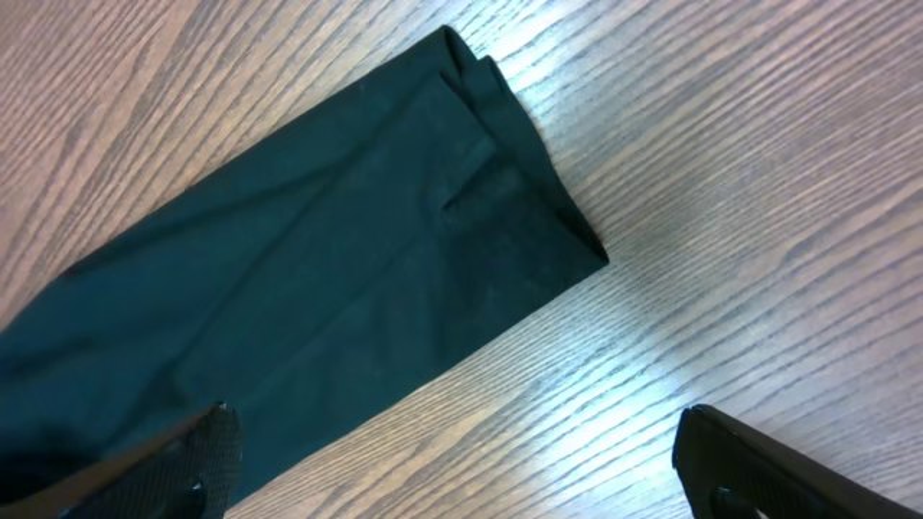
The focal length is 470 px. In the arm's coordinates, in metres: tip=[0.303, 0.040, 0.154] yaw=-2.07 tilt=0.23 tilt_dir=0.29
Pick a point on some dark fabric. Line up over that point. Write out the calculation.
Dark fabric: at (369, 244)
Going straight down, the gripper lands at: (506, 249)
Offset right in the image ≈ -0.075 m
Offset up in the image ≈ -0.004 m
Image right, in the arm's axes = (cos(yaw), sin(yaw)) = (cos(-2.07), sin(-2.07)) = (-0.479, -0.878)
Image up, in the arm's axes = (-sin(yaw), cos(yaw)) = (0.878, -0.479)
Move = offset right * image right + offset up * image up = -0.075 * (-0.479, -0.878) + (-0.004) * (0.878, -0.479) = (0.032, 0.068) m
Goal = tip + move = (0.303, 0.040) + (0.032, 0.068) = (0.335, 0.108) m
Length of the move = sqrt(0.032^2 + 0.068^2) = 0.075 m
Already lined up (within 0.02 m)? 0.075 >= 0.02, so no
